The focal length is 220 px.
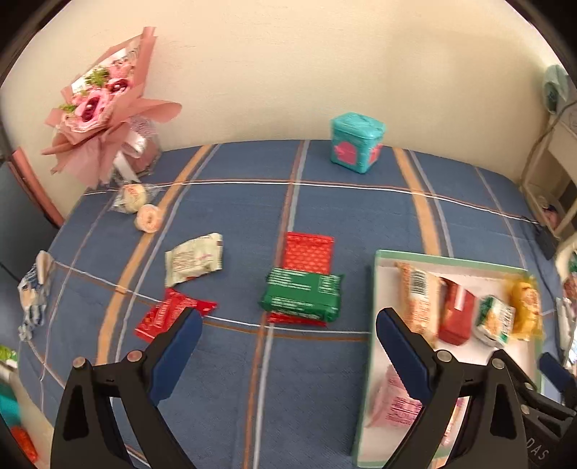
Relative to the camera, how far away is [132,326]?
0.228 meters

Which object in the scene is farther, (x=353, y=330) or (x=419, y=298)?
(x=353, y=330)

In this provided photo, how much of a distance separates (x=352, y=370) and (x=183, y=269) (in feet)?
0.744

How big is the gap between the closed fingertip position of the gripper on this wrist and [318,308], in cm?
7.7

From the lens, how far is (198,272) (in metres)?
0.258

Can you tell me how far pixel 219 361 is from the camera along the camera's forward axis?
0.206 meters

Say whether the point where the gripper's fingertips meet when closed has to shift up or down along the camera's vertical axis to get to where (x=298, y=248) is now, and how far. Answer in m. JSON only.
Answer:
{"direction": "up", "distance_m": 0.034}

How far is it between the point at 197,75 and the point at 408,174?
0.502 metres

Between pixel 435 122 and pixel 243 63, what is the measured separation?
0.447 metres

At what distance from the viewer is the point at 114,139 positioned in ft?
0.863

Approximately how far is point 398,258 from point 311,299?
0.391ft

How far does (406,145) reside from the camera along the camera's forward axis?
16.92 inches

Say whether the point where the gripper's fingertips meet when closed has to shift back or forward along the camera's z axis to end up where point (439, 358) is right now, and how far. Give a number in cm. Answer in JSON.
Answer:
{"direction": "back", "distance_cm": 6.8}

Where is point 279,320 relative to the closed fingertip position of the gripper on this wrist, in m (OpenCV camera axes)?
(-0.009, 0.042, 0.096)

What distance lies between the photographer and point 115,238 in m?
0.318

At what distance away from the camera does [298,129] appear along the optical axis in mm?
456

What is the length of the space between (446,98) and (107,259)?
758mm

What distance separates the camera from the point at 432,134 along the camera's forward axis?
0.389 meters

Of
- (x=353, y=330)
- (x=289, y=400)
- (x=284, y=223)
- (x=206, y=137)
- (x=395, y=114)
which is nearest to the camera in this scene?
(x=289, y=400)

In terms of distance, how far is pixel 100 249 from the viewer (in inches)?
12.11

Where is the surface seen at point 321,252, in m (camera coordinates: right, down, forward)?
(0.040, 0.006, 0.267)

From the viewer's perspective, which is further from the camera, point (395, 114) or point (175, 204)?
point (395, 114)

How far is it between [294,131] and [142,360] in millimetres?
510

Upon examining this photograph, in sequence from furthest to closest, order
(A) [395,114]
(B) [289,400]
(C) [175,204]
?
(A) [395,114] > (C) [175,204] > (B) [289,400]

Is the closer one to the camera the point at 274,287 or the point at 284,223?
the point at 274,287

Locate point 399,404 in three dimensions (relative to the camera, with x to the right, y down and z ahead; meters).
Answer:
(0.097, 0.137, 0.140)

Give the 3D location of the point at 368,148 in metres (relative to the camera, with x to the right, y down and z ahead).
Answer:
(0.131, -0.162, 0.318)
